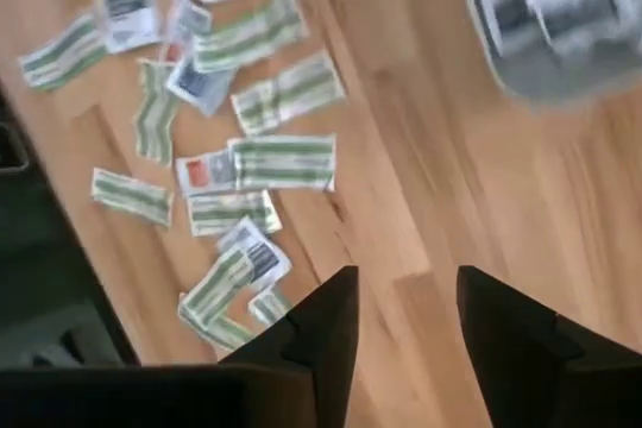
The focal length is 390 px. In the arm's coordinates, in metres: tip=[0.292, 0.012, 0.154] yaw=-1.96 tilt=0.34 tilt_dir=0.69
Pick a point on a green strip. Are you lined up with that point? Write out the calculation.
Green strip: pixel (88, 27)
Where the gripper would land: (465, 194)
Error right in the image ~ -0.302 m
Error up in the image ~ 0.125 m
Image right, in the arm's axes = (cos(yaw), sin(yaw)) = (cos(-1.96), sin(-1.96)) = (-0.379, -0.925)
Image up, in the arm's axes = (-sin(yaw), cos(yaw)) = (0.925, -0.379)
Move = error right * image right + error up * image up = -0.302 * (-0.379, -0.925) + 0.125 * (0.925, -0.379) = (0.230, 0.232) m
New position = tip + move = (0.292, 0.012) + (0.230, 0.232) = (0.522, 0.244) m
Distance to move = sqrt(0.230**2 + 0.232**2) = 0.327 m
Lined up (within 0.02 m)? 0.327 >= 0.02, so no
